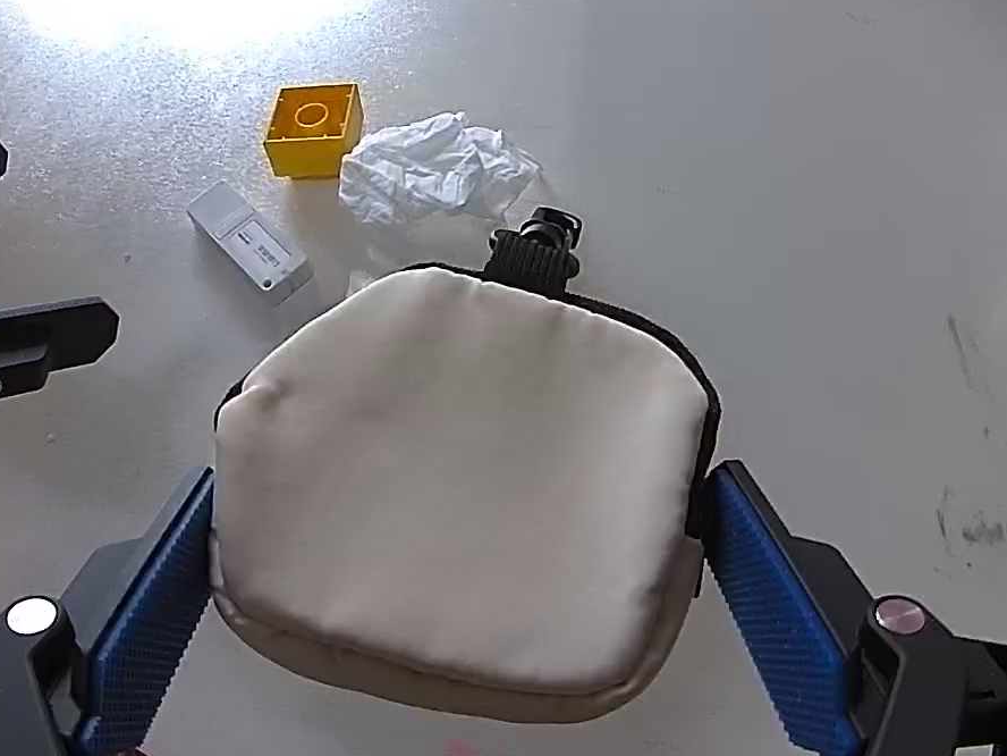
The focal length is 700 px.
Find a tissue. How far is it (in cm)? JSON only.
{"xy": [439, 165], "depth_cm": 21.8}
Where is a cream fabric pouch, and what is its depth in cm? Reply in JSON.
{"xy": [458, 478], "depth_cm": 10.6}
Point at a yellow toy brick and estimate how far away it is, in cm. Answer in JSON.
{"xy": [313, 124], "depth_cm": 25.8}
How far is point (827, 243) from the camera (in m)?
0.23
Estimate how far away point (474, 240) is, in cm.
22.6
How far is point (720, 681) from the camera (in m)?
0.16
